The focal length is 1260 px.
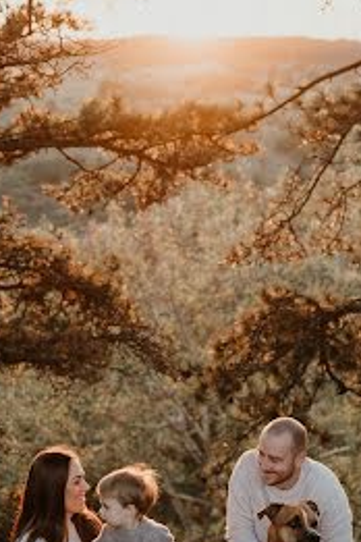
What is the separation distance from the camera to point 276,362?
11.2 metres

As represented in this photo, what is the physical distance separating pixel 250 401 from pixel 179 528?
41.8 feet

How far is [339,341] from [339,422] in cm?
1330

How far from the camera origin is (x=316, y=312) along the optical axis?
1115 cm

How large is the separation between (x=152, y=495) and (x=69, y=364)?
17.7 feet

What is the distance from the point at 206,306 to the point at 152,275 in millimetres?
1479

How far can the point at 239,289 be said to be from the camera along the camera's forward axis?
25.9 metres

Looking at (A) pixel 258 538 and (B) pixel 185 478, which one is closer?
(A) pixel 258 538

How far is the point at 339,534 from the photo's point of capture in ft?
20.6

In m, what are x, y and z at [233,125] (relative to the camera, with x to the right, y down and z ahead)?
(0.45, -1.24, 10.78)

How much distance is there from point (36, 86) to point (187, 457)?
46.5 feet

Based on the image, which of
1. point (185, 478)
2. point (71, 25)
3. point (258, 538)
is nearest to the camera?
point (258, 538)

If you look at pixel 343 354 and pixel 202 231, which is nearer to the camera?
pixel 343 354

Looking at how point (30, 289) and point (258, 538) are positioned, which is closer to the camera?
point (258, 538)

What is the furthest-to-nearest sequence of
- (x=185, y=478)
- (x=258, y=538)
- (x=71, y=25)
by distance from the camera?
1. (x=185, y=478)
2. (x=71, y=25)
3. (x=258, y=538)

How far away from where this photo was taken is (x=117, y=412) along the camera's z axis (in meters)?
24.2

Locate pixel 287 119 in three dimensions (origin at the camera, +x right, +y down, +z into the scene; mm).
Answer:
(928, -1315, 10938)

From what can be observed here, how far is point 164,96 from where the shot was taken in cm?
7290

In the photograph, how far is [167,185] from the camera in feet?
37.6

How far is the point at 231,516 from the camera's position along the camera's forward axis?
646 centimetres

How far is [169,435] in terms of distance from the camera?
24193 mm

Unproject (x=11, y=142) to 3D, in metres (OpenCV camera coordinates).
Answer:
(-1.50, -1.14, 11.17)

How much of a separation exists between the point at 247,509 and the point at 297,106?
5.22m
